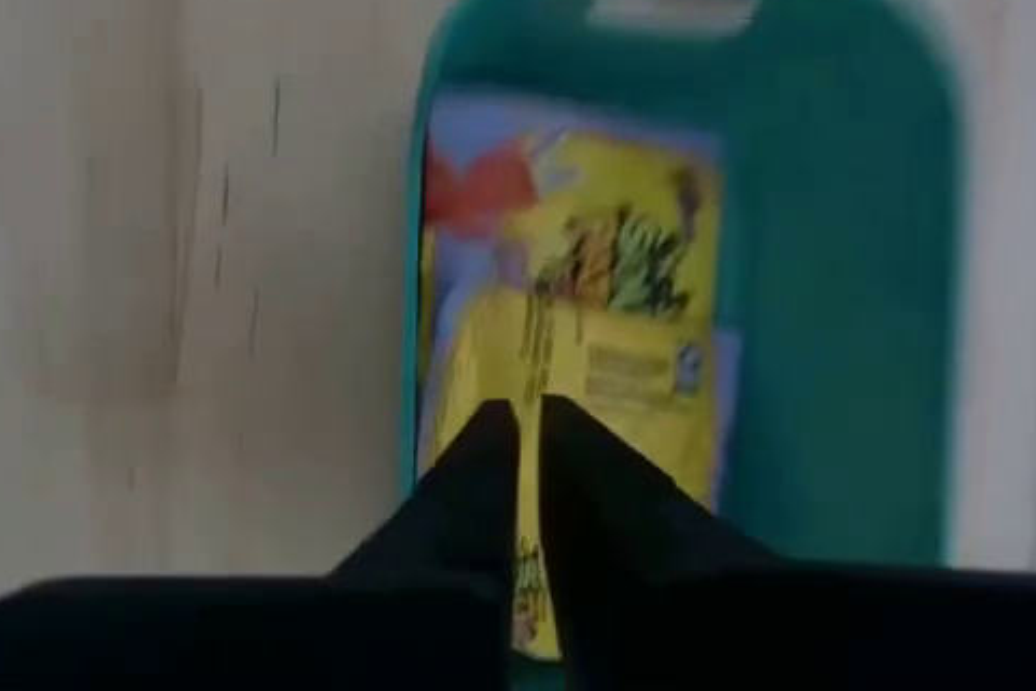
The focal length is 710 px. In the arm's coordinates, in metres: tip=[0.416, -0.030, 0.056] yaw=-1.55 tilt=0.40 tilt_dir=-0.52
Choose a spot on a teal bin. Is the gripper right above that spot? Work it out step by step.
Teal bin: pixel (819, 91)
Spot straight below the gripper: (460, 398)
Offset right in the image ≈ 0.076 m
Offset up in the image ≈ 0.064 m
Image right, in the arm's axes = (cos(yaw), sin(yaw)) = (cos(-1.55), sin(-1.55)) = (0.021, -1.000)
Image up, in the arm's axes = (-sin(yaw), cos(yaw)) = (1.000, 0.021)
Move = offset right × image right + offset up × image up = 0.076 × (0.021, -1.000) + 0.064 × (1.000, 0.021) = (0.066, -0.075) m
Goal = tip + move = (0.416, -0.030) + (0.066, -0.075) = (0.482, -0.105) m
Distance to move = √(0.066² + (-0.075)²) = 0.100 m
Lined up (within 0.02 m)? 0.100 ≥ 0.02, so no
